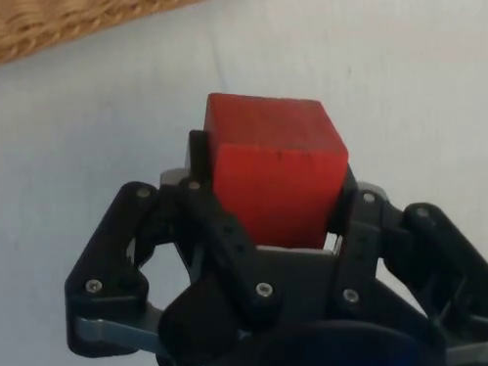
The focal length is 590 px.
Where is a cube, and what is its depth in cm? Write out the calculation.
Pixel: (277, 171)
Opposite edges: (212, 168), (345, 177)
Span in the image = √((345 - 212)² + (177 - 168)²) = 133 px
Real span ≈ 4.2 cm
Distance from the camera = focal length × real span / span in the image = 590 × 4.2 / 133 = 18.6 cm
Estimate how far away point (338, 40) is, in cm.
42.5
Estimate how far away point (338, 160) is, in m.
0.185
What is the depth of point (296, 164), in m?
0.184
